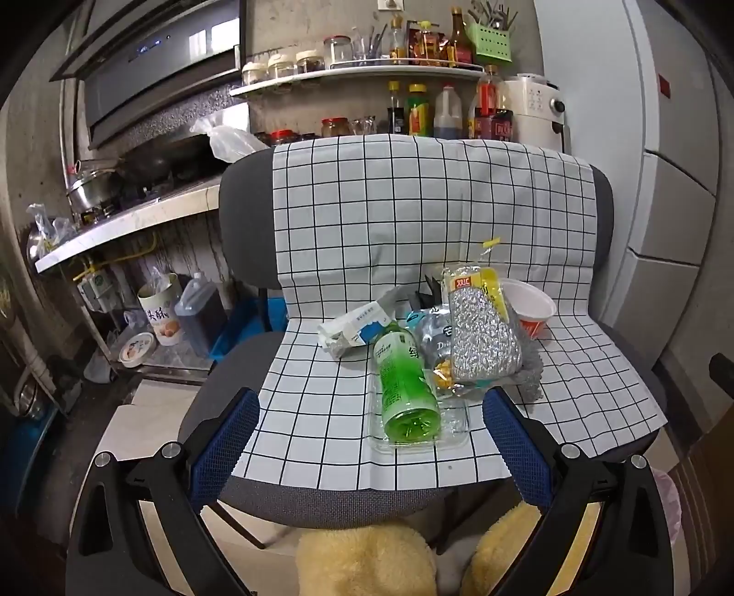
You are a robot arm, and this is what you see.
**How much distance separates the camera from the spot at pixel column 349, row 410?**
I'd say 14.7 inches.

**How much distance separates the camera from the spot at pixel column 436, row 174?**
I'd say 17.3 inches.

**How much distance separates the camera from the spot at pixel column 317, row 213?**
I'd say 18.3 inches.

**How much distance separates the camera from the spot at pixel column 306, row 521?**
I'd say 10.1 inches.

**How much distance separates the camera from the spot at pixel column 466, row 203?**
I'd say 17.9 inches.

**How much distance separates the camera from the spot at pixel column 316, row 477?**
I'd say 11.3 inches.

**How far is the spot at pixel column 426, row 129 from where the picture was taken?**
I'd estimate 28.2 inches.

